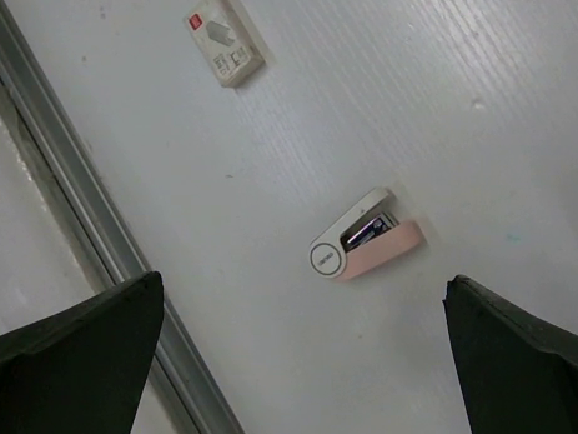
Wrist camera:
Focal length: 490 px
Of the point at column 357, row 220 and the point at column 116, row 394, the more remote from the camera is the point at column 357, row 220.
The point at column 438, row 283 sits 29.9 cm from the camera.
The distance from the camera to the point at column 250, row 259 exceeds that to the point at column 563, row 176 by 10.6 cm.
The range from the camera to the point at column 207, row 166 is 36.5 cm.
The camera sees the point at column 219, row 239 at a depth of 37.2 cm.
